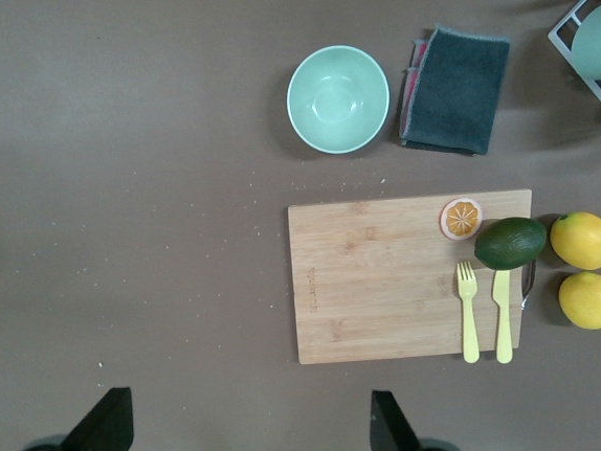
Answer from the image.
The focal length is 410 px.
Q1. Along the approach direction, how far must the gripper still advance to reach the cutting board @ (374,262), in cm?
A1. 40.1 cm.

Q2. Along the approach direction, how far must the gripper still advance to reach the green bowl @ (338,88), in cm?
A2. 36.9 cm.

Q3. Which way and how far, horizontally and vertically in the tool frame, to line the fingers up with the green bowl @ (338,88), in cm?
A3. Right 8.5 cm; up 22.5 cm.

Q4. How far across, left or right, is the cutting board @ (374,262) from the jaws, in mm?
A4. Right 143 mm.

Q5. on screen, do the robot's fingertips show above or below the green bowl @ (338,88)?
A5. Below.

